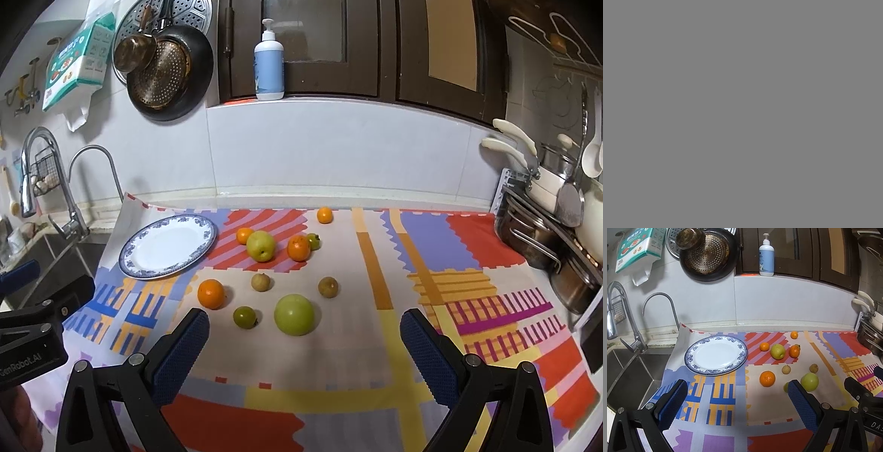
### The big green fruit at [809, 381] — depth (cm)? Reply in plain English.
Maybe 26.0 cm.

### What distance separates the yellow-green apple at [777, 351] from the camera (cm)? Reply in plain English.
Roughly 36.5 cm from the viewpoint.

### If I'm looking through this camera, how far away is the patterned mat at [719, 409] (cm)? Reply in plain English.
It's about 23.7 cm away.

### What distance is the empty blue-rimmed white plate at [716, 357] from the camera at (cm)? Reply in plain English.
39.5 cm from the camera.

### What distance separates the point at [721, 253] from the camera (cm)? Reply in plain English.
Depth: 32.6 cm.

